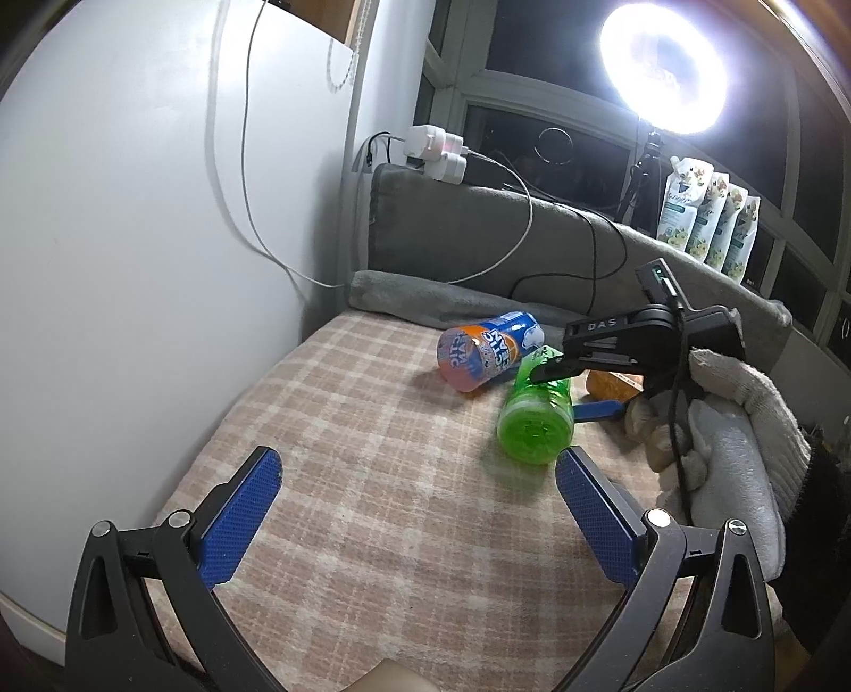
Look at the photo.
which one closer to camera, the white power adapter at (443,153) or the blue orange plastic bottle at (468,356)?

the blue orange plastic bottle

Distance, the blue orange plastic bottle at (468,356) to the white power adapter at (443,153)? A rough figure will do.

29 centimetres

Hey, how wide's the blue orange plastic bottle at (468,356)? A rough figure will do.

6 centimetres

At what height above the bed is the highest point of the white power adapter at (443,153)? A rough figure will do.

27 centimetres

